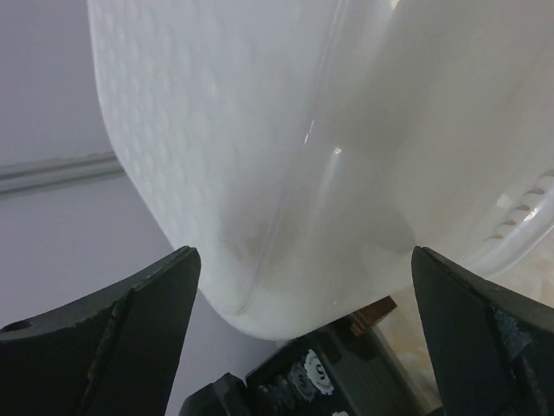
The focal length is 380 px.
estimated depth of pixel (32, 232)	0.52 m
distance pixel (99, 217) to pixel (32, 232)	0.08 m
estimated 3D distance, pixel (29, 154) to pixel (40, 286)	0.19 m
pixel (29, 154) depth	0.54 m
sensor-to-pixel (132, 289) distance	0.10 m
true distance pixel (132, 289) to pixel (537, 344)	0.09 m
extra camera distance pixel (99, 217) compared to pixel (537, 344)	0.50 m
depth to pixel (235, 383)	0.27 m
